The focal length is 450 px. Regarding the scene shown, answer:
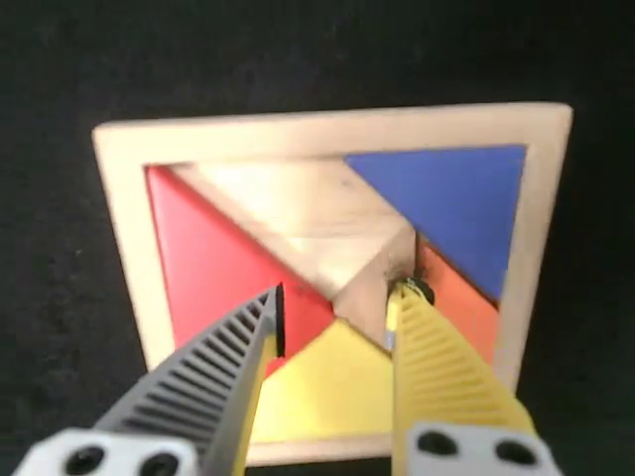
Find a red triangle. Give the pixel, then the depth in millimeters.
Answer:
(213, 262), 129 millimeters

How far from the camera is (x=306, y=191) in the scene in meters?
0.124

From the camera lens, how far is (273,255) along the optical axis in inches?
5.23

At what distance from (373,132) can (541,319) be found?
8.1cm

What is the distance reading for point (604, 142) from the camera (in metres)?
0.117

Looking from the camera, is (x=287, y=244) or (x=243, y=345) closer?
(x=243, y=345)

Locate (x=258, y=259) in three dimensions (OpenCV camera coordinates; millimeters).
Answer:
(-14, 8, 129)

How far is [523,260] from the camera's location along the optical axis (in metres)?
0.128

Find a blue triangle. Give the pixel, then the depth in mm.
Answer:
[452,198], 122 mm

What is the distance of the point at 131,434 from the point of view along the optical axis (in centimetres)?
7.8

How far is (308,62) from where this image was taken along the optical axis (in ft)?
0.363

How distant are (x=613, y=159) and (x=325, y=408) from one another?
0.114 metres

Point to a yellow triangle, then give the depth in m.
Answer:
(332, 382), 0.149 m

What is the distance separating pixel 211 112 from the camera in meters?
0.117

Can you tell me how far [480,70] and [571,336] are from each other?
89mm

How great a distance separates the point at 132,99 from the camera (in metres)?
0.115

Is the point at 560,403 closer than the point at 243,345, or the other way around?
the point at 243,345

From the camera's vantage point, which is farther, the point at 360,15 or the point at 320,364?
the point at 320,364

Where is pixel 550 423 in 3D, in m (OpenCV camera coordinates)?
(0.086, 0.068, 0.159)
